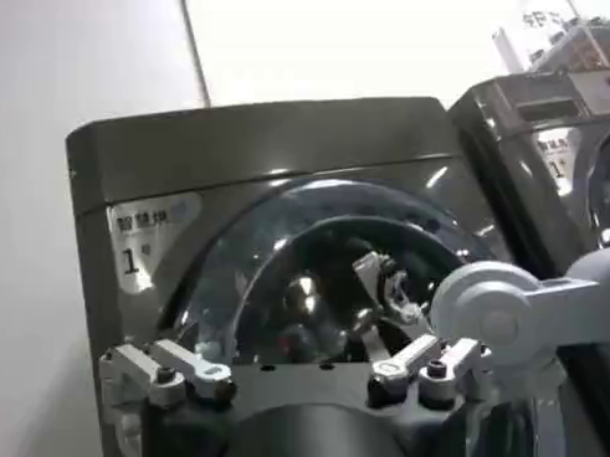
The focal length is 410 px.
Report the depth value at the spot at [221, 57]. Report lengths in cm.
roughly 166.4 cm

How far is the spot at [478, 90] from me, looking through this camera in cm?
roughly 83.7 cm

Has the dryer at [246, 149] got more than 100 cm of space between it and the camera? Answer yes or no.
no

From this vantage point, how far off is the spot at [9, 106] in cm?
roughly 129.8 cm

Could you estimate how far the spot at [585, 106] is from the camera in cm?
roughly 91.3 cm

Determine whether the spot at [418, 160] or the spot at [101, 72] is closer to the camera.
the spot at [418, 160]

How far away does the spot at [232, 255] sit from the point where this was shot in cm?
roughly 51.4 cm

